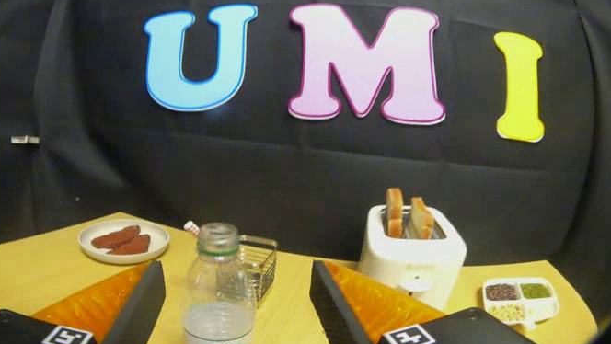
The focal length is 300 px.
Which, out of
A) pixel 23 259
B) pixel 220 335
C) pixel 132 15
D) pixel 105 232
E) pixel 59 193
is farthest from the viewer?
pixel 59 193

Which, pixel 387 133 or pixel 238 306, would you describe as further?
pixel 387 133

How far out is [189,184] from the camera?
0.684 m

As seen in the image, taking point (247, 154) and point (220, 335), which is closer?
point (220, 335)

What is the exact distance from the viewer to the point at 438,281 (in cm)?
28.9

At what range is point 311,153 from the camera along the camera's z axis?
62.9 cm

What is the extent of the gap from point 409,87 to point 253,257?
1.591 ft

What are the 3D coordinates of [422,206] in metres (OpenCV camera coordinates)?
(0.168, 0.058, 0.405)

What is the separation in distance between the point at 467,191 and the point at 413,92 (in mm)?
272

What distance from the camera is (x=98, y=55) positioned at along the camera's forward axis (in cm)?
69.3

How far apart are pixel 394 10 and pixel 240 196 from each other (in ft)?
1.972

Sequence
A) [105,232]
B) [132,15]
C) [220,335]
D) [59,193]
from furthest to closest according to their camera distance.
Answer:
[59,193] > [132,15] > [105,232] > [220,335]

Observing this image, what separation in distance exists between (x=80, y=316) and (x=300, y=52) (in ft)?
2.121

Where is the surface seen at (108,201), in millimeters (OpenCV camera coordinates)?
(-583, 117, 762)

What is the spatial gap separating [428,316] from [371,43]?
0.626 metres

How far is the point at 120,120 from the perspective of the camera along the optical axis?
69.7 cm

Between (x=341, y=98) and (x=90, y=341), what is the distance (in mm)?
612

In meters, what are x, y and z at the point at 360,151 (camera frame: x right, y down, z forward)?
(0.114, -0.047, 0.616)

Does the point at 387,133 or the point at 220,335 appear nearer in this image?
the point at 220,335

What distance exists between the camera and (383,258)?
0.307 metres

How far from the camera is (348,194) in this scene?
63.1cm

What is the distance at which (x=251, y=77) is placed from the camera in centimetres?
62.8

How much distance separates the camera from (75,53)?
0.712 metres
